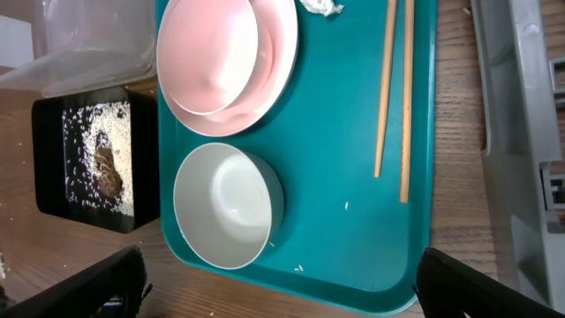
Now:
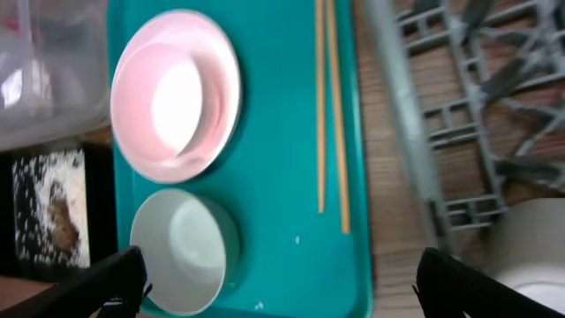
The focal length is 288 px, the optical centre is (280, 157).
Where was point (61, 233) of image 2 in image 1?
[106, 181]
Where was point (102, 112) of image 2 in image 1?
[148, 62]
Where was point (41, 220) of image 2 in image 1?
[87, 167]
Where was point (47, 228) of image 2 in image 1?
[93, 175]
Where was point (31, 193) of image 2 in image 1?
[79, 141]
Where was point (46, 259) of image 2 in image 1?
[92, 204]
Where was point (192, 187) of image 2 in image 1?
[236, 143]
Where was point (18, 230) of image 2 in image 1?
[67, 176]
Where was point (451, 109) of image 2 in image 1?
[555, 68]
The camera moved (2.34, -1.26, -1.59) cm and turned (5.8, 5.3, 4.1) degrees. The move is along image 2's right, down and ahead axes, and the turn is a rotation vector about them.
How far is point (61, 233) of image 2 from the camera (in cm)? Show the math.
In image 1: (106, 181)
Lens distortion: small
Corrected for the turn = (106, 181) rotated by (-5.8, -5.3, -4.1) degrees = (68, 228)
Parallax in x = 68 - 61 = 7 px, too small to triangulate
Depth by eye ≈ 39.0 cm
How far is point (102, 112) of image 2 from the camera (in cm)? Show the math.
In image 1: (148, 62)
Lens distortion: small
Corrected for the turn = (148, 62) rotated by (-5.8, -5.3, -4.1) degrees = (113, 100)
Parallax in y = 100 - 112 = -12 px
Pixels from centre = 100 - 157 = -57 px
Depth = (focal length · move down - pixels from centre · move ahead) / parallax = (288 · (-1.26) - (-57) · (-1.59)) / (-12) = (-362.88 - 90.63) / (-12) = -453.51 / (-12) = 37.8 cm
